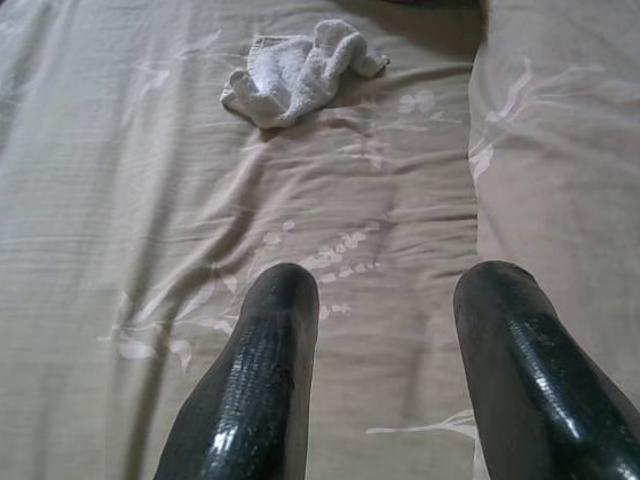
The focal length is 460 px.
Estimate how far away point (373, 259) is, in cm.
42.6
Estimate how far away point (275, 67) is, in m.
0.562
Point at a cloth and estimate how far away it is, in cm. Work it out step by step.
Position in the image: (299, 72)
Opposite edges: (228, 109), (357, 31)
Apparent size = sqrt((357 - 228)^2 + (109 - 31)^2) = 151 px
True size ≈ 18.0 cm
Distance from the camera = focal length * true size / apparent size = 460 * 18.0 / 151 = 54.8 cm
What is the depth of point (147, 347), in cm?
38.4
